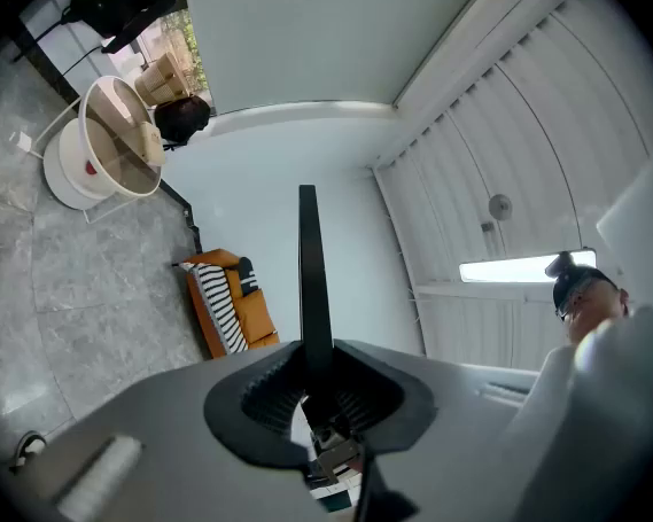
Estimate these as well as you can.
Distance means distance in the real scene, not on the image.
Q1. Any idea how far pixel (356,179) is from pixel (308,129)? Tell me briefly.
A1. Around 1.22 m, point to point.

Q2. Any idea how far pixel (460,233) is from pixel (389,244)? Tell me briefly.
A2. Around 0.95 m, point to point.

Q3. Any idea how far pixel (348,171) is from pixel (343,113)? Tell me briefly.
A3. Around 1.07 m, point to point.

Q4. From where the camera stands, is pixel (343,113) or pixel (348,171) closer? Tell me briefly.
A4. Pixel (343,113) is nearer.

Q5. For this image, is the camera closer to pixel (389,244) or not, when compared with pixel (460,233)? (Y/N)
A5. N

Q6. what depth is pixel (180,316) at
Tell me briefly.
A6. Roughly 1.16 m from the viewpoint.

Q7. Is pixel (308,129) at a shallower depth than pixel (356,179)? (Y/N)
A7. Y

